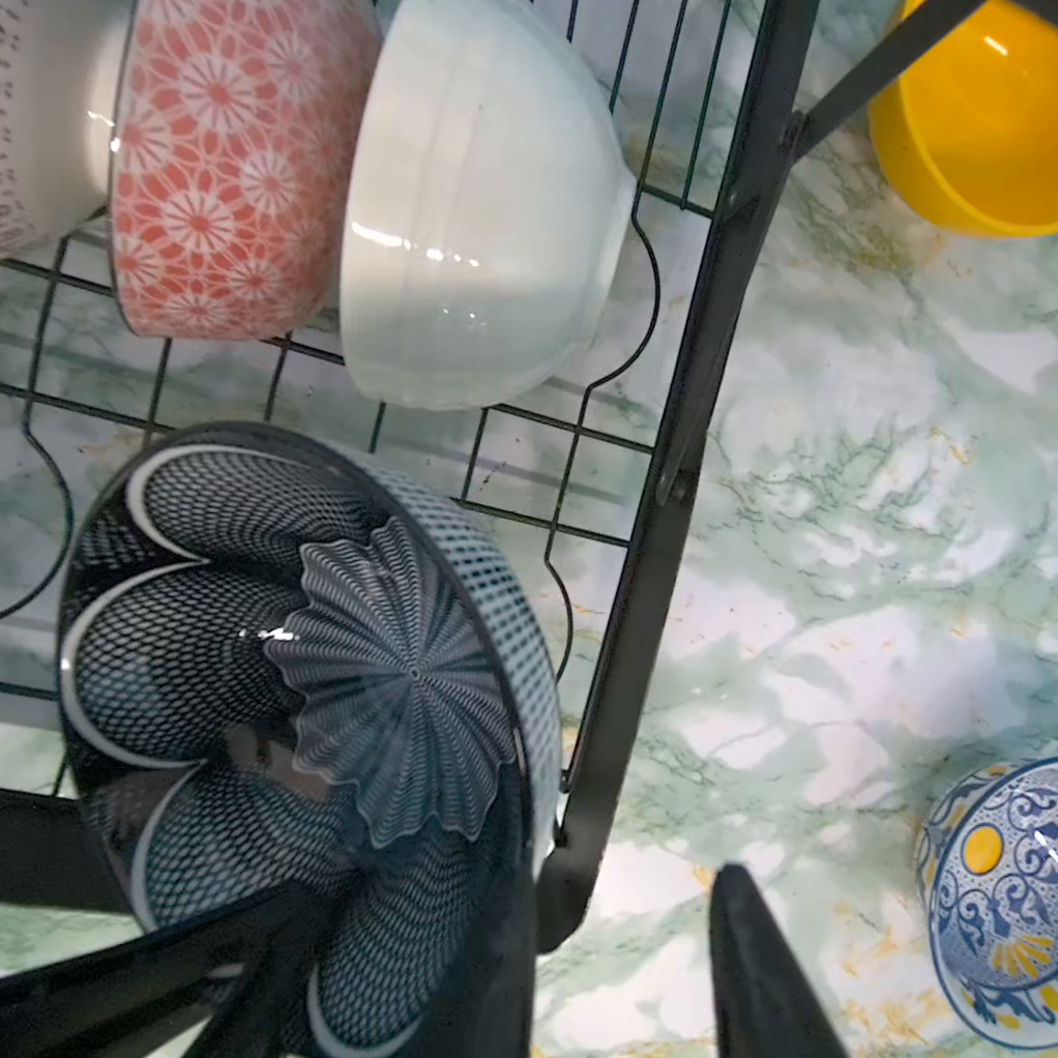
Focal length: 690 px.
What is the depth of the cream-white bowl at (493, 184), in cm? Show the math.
True size ≈ 7.3 cm
Opposite edges: (353, 167), (627, 222)
Size in the image = √((627 - 353)² + (222 - 167)²) = 279 px
Depth = focal length × true size / size in the image = 690 × 7.3 / 279 = 18.1 cm
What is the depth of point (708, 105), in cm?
29.0
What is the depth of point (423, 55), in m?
0.16
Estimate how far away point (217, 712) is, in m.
0.17
